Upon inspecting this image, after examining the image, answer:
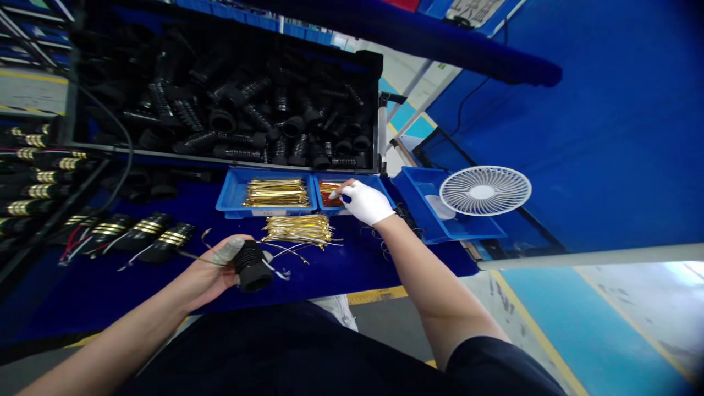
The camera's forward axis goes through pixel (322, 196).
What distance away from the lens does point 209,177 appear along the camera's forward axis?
42.0cm

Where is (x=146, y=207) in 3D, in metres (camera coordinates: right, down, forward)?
(-0.355, 0.030, 0.347)

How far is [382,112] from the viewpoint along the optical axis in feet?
2.18

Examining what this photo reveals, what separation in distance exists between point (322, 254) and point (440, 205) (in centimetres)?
40.8

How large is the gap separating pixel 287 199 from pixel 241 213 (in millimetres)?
107

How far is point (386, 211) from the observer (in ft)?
1.07

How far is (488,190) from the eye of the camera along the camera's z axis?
371 millimetres

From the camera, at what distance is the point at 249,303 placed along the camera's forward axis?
0.30 meters

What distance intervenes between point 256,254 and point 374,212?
0.22 meters

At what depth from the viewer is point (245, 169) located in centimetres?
42.7

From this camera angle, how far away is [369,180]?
19.84 inches

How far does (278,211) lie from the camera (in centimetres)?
38.2

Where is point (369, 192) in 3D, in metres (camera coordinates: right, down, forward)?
(0.092, -0.011, 0.330)

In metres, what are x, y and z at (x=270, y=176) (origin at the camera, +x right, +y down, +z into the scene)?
(-0.132, -0.070, 0.446)

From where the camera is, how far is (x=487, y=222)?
486 mm

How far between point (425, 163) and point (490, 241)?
40.5 cm

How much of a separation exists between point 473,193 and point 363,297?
1.20m

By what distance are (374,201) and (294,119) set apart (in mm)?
283
